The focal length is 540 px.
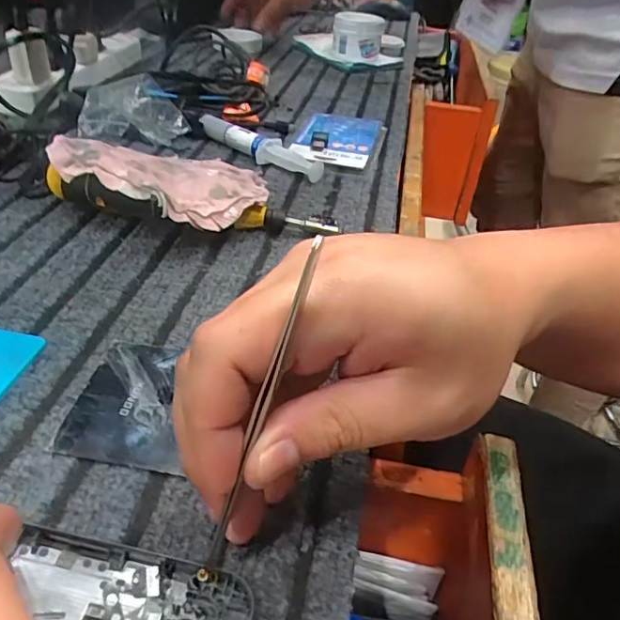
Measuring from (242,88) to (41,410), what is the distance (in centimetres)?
48.5

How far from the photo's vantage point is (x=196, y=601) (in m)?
0.20

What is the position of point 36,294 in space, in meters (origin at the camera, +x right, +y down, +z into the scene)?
(-0.172, -0.010, 0.338)

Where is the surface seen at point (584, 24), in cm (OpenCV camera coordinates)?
(34.5, -35.8, 67.7)

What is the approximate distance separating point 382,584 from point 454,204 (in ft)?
2.51

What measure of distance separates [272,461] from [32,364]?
0.18 m

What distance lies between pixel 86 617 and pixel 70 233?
0.918 ft

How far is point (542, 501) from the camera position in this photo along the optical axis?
1.411 ft

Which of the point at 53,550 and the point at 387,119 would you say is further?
the point at 387,119

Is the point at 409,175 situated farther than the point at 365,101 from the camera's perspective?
No

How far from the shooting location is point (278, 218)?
41.0 cm

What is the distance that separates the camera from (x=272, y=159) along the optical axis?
507mm

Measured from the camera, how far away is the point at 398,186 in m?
0.51

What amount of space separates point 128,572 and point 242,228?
26.2 centimetres

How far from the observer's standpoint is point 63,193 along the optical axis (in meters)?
0.41

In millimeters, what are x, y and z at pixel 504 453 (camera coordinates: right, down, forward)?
(99, 73, 274)

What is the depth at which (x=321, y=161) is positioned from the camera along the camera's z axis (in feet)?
1.68

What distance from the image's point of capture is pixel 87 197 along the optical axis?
1.323 ft

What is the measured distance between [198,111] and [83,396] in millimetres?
399

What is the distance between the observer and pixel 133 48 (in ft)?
2.42

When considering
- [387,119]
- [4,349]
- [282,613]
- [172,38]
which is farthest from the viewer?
[172,38]

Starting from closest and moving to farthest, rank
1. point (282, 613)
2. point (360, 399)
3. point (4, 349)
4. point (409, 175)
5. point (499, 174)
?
point (360, 399)
point (282, 613)
point (4, 349)
point (409, 175)
point (499, 174)

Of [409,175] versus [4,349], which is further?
[409,175]
